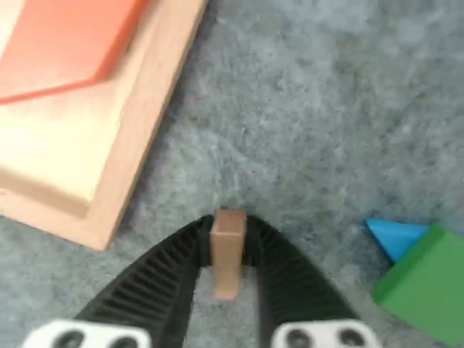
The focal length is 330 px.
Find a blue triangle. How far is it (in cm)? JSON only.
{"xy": [395, 237], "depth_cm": 11.6}
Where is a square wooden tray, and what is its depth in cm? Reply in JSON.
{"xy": [75, 145], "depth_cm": 10.7}
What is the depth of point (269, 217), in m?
0.12
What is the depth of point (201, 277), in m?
0.13
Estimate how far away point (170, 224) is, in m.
0.12
